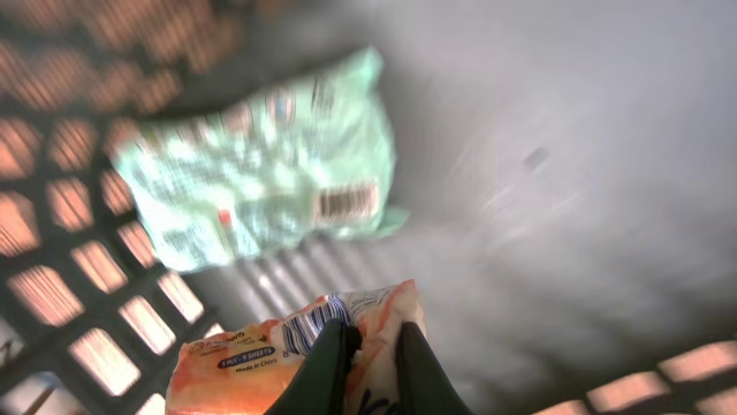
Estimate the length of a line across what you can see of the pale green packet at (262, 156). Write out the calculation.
Real size: about 6.3 cm
Endpoints: (243, 101), (293, 243)
Size in the image = sqrt((293 - 243)^2 + (243 - 101)^2) = 151 px
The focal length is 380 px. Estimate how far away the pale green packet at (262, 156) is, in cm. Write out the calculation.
Depth = focal length * real size / size in the image = 380 * 6.3 / 151 = 15.9 cm
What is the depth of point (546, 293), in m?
0.192
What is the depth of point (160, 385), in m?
0.154
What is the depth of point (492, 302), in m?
0.197
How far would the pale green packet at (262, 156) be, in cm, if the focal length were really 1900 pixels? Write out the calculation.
Depth = focal length * real size / size in the image = 1900 * 6.3 / 151 = 79.3 cm
